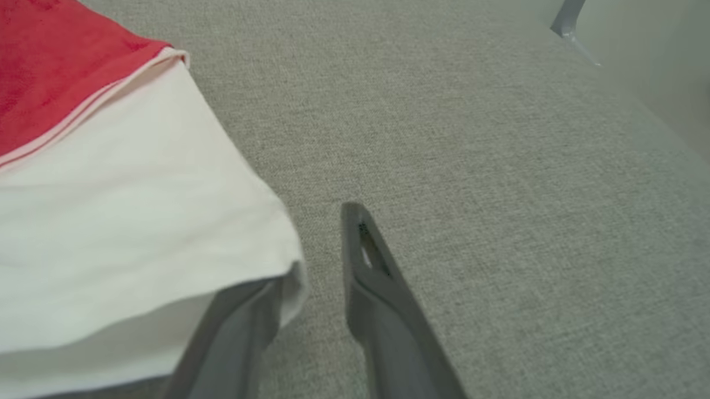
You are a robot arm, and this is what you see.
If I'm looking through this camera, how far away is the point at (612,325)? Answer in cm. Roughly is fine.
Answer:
That's 15 centimeters.
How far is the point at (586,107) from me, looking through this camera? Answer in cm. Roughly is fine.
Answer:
23 centimeters or so.
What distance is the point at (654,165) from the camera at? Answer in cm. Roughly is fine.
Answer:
I'd estimate 21 centimeters.
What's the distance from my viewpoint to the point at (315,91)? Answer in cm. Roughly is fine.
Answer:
About 20 centimeters from the camera.
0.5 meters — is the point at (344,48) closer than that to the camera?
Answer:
yes
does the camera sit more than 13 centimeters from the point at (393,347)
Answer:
no
